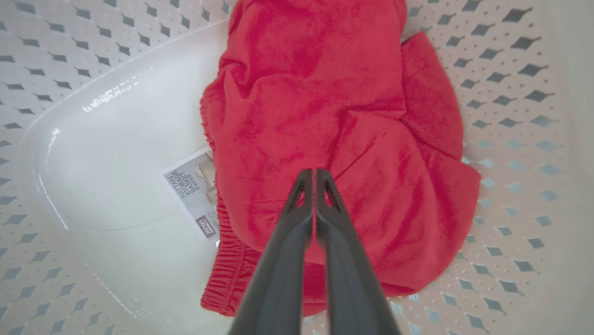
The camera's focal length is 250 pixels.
What distance is the point at (482, 172) from the camera at?
(A) 126mm
(B) 199mm
A
Range to the basket seen at (511, 140)?
(A) 107mm
(B) 152mm
(C) 215mm
A
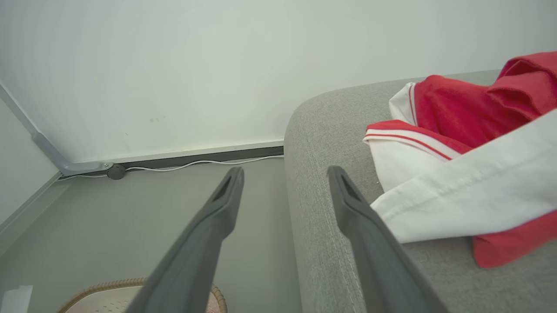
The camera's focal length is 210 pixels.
What distance is the seat seen at (313, 131) from the camera at?
(A) 313mm
(B) 148mm
A
Range to the point at (77, 217)?
(A) 668mm
(B) 1466mm
A
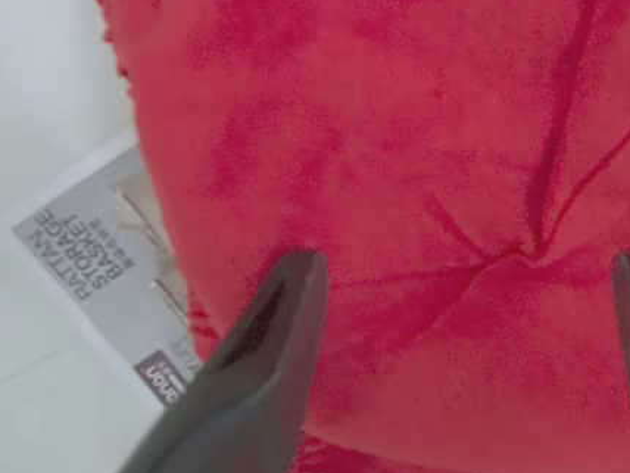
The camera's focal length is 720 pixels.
What distance is the point at (118, 179) from the camera at?
(A) 37mm
(B) 19mm
(C) 74mm
(D) 148mm
D
Range to the red garment seen at (565, 21)?
(A) 268mm
(B) 77mm
(C) 116mm
(D) 176mm
C
